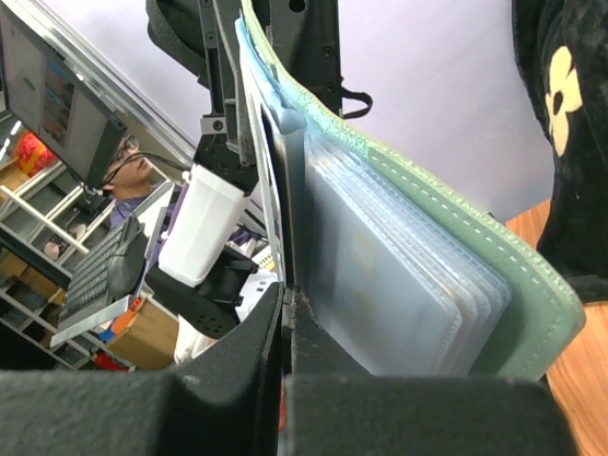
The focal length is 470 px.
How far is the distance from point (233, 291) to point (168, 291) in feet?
0.232

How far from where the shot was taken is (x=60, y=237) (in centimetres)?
408.8

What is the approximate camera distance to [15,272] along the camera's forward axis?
4.265m

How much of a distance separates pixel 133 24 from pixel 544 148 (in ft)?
2.025

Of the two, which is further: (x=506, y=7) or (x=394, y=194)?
(x=506, y=7)

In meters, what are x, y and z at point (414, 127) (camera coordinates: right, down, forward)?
(0.164, -0.148, 0.696)

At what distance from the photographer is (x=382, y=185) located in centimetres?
10.4

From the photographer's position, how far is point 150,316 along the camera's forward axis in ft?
13.018

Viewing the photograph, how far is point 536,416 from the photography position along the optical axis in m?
0.032

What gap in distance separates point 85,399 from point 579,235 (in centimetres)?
56.6

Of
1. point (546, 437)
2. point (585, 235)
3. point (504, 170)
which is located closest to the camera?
point (546, 437)

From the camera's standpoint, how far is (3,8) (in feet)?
1.845

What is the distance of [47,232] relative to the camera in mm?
4085

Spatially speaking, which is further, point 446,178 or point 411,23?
point 446,178

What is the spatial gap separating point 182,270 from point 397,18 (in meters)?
0.423

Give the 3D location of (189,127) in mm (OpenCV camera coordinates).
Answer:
(-182, -161, 754)

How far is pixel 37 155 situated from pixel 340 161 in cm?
469.5

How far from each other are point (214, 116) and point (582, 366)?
428 millimetres

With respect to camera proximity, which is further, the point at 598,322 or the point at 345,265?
the point at 598,322

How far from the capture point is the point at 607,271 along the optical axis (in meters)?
0.487

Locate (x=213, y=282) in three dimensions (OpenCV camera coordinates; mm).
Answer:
(-102, 62, 535)

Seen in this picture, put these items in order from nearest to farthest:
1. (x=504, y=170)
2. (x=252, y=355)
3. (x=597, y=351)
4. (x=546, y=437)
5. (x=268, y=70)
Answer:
(x=546, y=437)
(x=252, y=355)
(x=268, y=70)
(x=597, y=351)
(x=504, y=170)

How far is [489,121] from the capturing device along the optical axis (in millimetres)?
671
